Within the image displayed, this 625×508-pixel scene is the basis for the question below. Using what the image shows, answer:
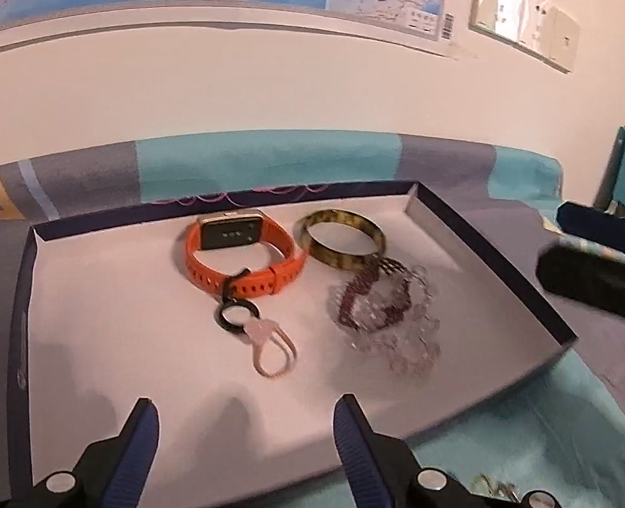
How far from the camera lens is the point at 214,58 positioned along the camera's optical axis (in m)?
0.276

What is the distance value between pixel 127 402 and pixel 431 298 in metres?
0.192

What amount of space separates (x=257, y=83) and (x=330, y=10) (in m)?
0.093

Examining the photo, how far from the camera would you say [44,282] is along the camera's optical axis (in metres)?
0.189

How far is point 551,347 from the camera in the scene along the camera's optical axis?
0.718 ft

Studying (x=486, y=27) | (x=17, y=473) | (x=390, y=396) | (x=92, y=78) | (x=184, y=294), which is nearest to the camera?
(x=17, y=473)

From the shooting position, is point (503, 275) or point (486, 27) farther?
point (486, 27)

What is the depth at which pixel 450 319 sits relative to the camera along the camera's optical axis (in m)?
0.238

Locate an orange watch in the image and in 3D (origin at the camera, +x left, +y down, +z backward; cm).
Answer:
[243, 255], at (4.4, 0.1, -24.6)

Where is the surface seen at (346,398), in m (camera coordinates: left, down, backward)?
(-0.011, 0.042, -0.110)

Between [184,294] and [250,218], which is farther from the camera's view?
[250,218]

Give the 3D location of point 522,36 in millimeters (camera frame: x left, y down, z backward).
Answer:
(-274, -277, -388)

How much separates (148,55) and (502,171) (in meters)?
0.441

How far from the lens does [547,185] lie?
0.544m

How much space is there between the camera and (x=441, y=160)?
422mm

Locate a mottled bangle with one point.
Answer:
[341,239]

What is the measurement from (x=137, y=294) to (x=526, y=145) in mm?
552

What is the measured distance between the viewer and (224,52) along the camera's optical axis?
27.6cm

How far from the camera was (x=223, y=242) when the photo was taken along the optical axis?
24.4cm
